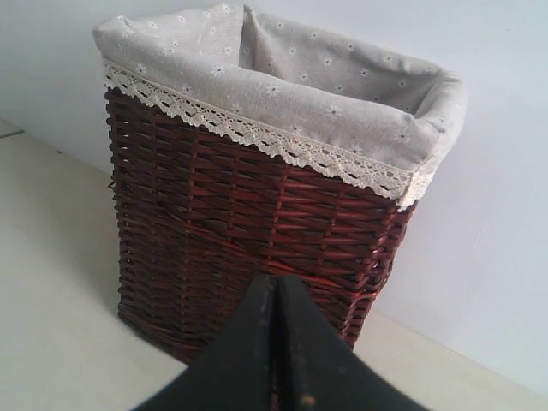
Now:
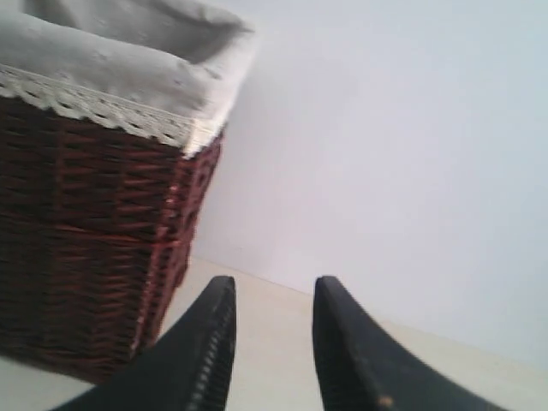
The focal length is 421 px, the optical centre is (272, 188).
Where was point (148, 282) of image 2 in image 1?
[342, 330]
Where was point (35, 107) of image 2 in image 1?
[265, 154]
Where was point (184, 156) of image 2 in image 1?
[398, 208]
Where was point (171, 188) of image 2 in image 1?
[379, 239]
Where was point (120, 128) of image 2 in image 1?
[338, 177]
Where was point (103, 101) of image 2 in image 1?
[326, 152]
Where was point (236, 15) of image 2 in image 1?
[436, 64]
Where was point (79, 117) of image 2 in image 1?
[302, 165]
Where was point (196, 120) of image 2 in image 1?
[415, 173]
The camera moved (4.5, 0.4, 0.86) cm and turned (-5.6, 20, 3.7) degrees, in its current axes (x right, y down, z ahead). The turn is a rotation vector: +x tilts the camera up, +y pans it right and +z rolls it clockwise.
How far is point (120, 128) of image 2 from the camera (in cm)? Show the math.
In image 1: (338, 177)
Lens distortion: small
With the camera's turn undone = (338, 177) rotated by (5.6, -20, -3.7) degrees = (187, 135)
Disparity in x = 187 − 120 = 67 px
Pixels from centre = 187 − 272 = -85 px
Depth = (focal length × move right − pixels from centre × move ahead) ÷ disparity = (421 × 4.5 − (-85) × 0.86) ÷ 67 = (1894.5 − (-73.1)) ÷ 67 = 1967.6 ÷ 67 = 29.4 cm
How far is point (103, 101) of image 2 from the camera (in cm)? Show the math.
In image 1: (326, 152)
Lens distortion: small
With the camera's turn undone = (326, 152) rotated by (5.6, -20, -3.7) degrees = (173, 110)
Disparity in x = 173 − 103 = 70 px
Pixels from centre = 173 − 272 = -99 px
Depth = (focal length × move right − pixels from centre × move ahead) ÷ disparity = (421 × 4.5 − (-99) × 0.86) ÷ 70 = (1894.5 − (-85.14)) ÷ 70 = 1979.64 ÷ 70 = 28.3 cm
